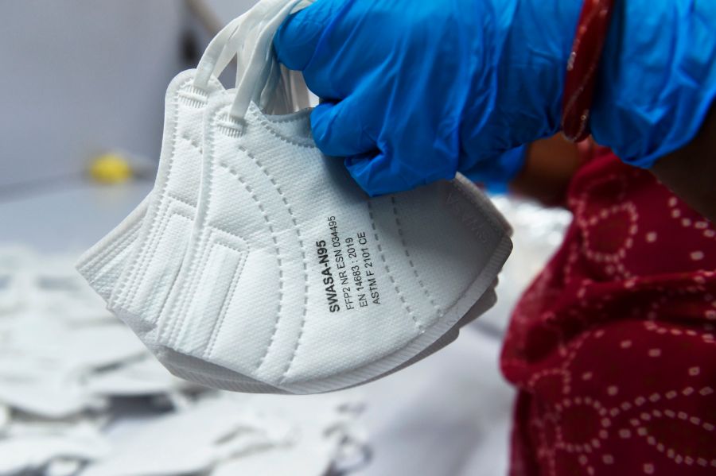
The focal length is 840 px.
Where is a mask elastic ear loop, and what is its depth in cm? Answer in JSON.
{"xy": [215, 52], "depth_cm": 36.4}
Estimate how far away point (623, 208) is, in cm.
45.5
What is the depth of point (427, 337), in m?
0.384
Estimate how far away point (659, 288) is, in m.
0.423
